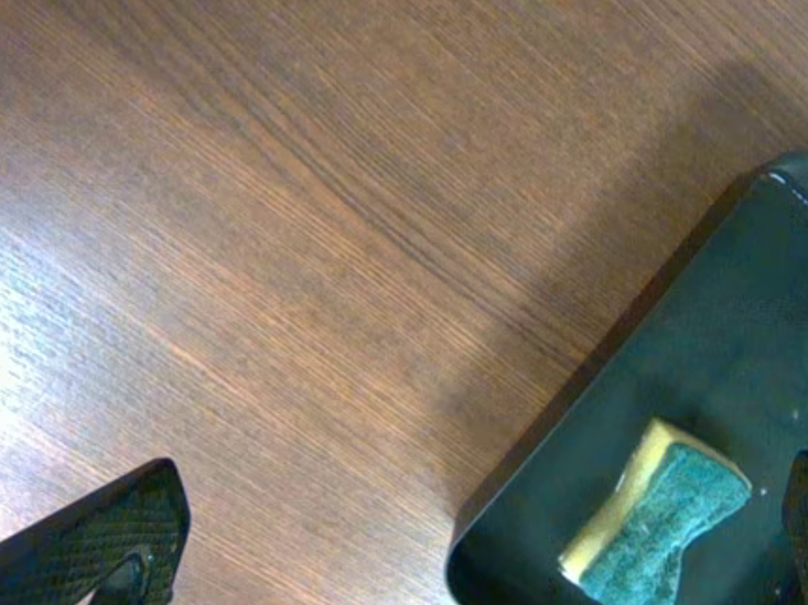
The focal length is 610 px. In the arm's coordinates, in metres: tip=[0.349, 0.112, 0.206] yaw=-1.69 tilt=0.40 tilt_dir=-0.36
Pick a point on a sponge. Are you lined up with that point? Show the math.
Sponge: pixel (683, 489)
Where the gripper would land: (448, 309)
Error right in the image ≈ 0.114 m
Error up in the image ≈ -0.086 m
Image right, in the arm's axes = (cos(yaw), sin(yaw)) = (cos(-1.69), sin(-1.69)) = (-0.119, -0.993)
Image up, in the arm's axes = (-sin(yaw), cos(yaw)) = (0.993, -0.119)
Move = error right × image right + error up × image up = 0.114 × (-0.119, -0.993) + (-0.086) × (0.993, -0.119) = (-0.099, -0.103) m
Goal = tip + move = (0.349, 0.112) + (-0.099, -0.103) = (0.250, 0.009) m
Distance to move = √((-0.099)² + (-0.103)²) = 0.143 m
Lined up (within 0.02 m)? 0.143 ≥ 0.02, so no
